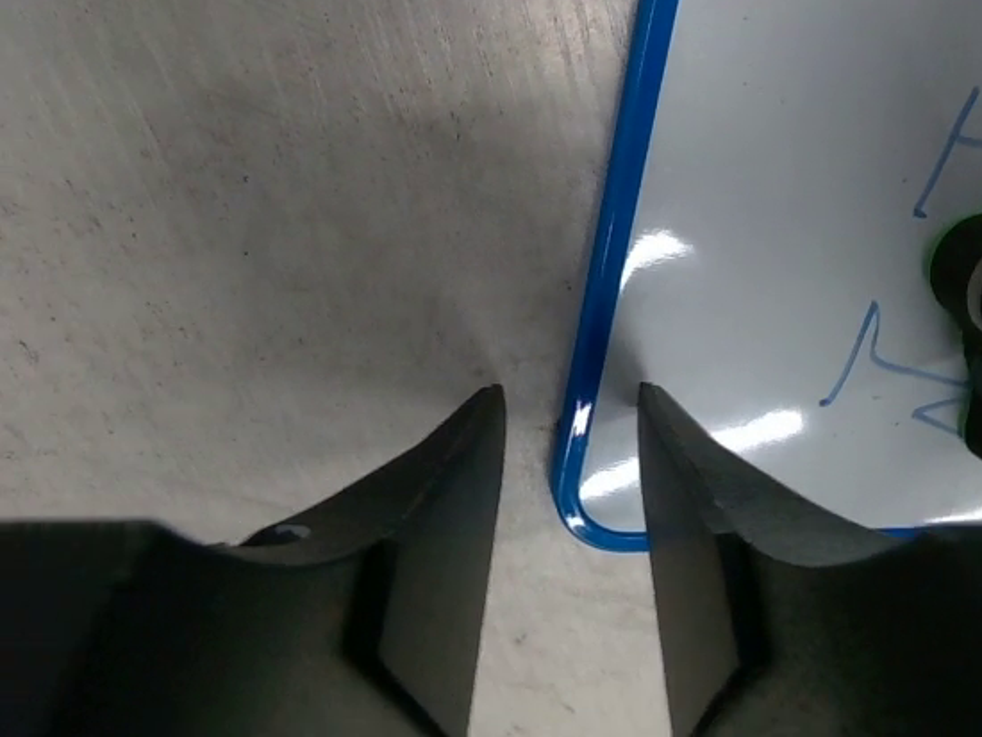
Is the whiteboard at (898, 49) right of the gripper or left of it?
right
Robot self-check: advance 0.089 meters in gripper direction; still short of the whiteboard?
no
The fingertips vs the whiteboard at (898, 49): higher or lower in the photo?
lower
